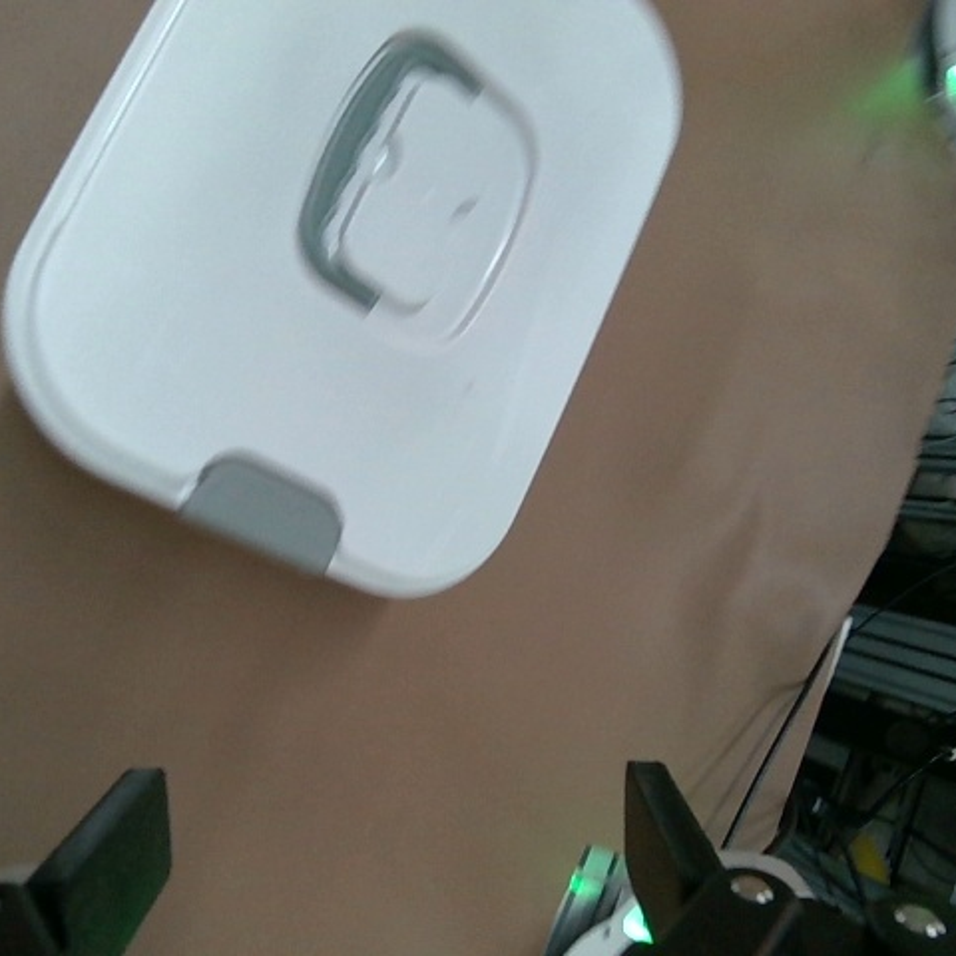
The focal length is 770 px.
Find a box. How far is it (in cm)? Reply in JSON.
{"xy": [206, 339], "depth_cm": 29.7}
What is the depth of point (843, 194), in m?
0.744
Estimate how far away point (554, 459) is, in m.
0.585
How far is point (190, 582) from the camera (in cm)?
45.2
